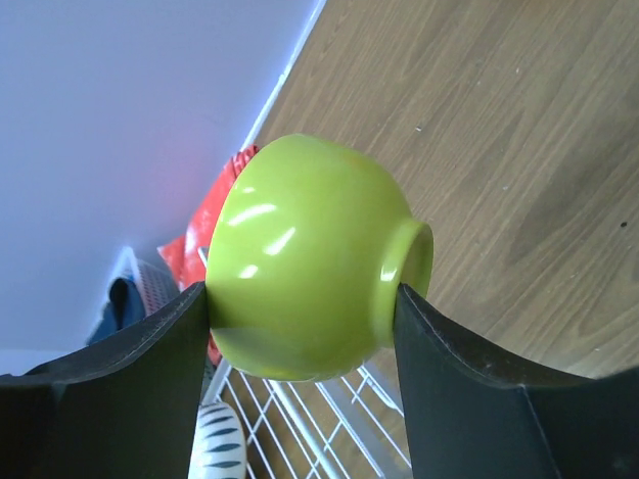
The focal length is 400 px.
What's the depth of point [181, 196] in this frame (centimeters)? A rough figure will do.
69 cm.
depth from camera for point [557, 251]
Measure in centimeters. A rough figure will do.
27 cm.
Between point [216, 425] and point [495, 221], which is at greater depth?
Point [216, 425].
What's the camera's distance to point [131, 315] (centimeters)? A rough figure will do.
54 cm.
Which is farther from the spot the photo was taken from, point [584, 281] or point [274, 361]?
Point [584, 281].
